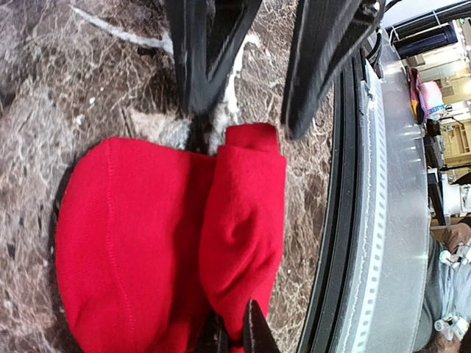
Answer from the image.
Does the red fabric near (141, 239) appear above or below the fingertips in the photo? above
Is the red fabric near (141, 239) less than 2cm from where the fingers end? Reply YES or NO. NO
